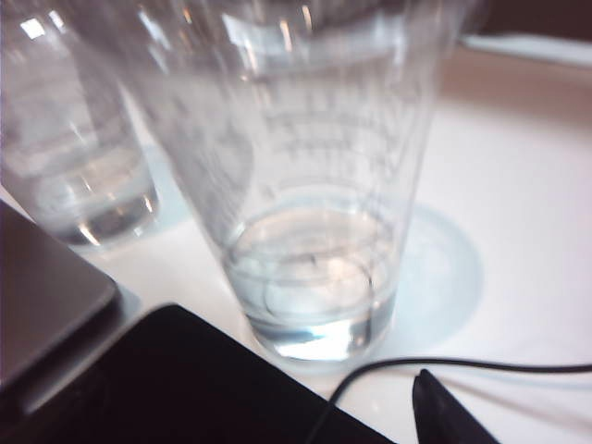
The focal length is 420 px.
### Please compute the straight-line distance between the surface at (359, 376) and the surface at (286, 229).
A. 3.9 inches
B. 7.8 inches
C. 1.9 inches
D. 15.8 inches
A

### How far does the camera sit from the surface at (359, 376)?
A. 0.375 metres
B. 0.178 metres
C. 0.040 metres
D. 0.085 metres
B

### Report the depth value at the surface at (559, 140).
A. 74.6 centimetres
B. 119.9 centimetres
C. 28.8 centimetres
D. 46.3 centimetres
C

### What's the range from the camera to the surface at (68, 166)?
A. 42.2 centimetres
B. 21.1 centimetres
B

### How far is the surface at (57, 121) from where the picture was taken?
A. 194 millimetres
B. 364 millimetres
A

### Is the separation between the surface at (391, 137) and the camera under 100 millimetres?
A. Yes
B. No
B

